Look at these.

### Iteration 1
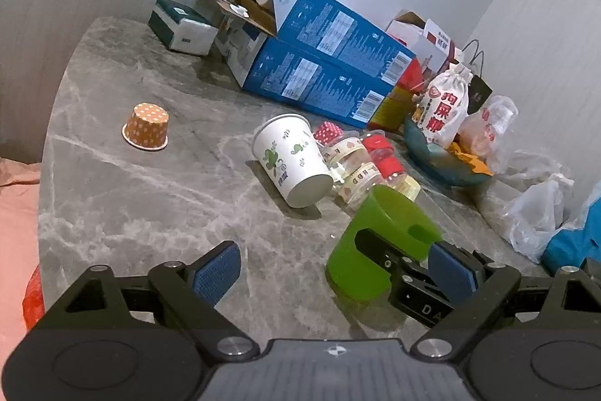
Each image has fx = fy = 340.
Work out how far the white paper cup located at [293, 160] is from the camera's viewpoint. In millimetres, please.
I'd say 319mm.

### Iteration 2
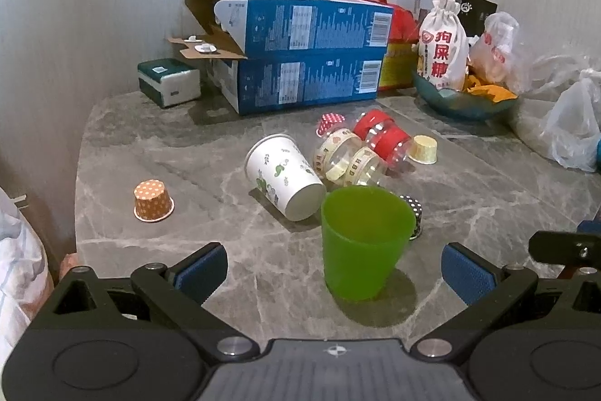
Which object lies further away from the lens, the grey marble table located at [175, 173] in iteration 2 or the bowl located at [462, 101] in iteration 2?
It would be the bowl.
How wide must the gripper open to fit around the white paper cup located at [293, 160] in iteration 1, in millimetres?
Best guess: 57mm.
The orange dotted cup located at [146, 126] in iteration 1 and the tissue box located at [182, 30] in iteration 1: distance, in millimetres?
It's about 317mm.
